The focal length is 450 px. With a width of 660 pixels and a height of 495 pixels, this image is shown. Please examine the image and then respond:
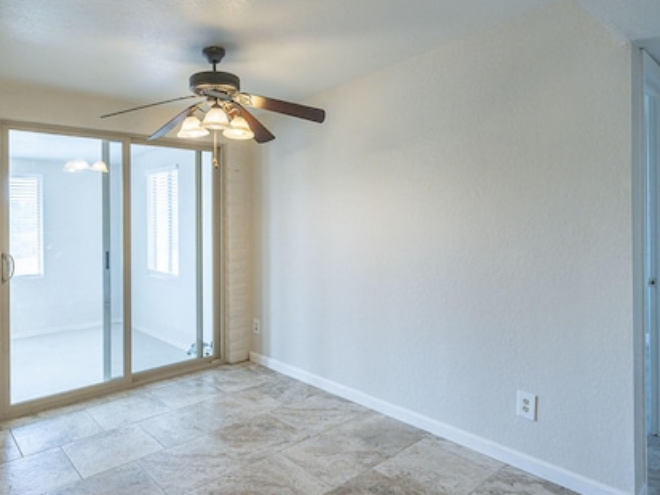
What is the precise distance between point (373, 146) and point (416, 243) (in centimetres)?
74

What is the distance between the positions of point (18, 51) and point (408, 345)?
114 inches

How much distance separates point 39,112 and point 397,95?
2.49m

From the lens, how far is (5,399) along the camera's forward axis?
9.79 ft

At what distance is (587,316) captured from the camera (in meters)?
2.26

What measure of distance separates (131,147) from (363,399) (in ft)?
8.69

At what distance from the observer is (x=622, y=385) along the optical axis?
2.18 metres

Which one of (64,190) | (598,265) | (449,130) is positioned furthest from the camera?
(64,190)

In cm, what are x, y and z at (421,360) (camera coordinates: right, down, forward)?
(55, 69, 293)

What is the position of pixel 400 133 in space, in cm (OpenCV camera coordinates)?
(44, -74, 293)

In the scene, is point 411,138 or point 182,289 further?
point 182,289

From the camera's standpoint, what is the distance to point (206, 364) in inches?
162

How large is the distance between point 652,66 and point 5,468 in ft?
13.1

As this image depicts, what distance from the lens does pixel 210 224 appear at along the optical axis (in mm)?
4062

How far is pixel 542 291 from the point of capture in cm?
238

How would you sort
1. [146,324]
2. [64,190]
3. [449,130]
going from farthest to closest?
[146,324] → [64,190] → [449,130]

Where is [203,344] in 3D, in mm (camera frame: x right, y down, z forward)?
(-1179, 886, 4158)

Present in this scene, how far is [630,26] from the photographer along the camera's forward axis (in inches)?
75.7

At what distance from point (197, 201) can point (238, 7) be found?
7.49 feet

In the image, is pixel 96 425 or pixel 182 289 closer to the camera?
pixel 96 425

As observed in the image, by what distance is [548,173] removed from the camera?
2318 mm

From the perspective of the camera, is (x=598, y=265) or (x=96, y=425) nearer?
(x=598, y=265)

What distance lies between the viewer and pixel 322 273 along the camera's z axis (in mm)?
3566
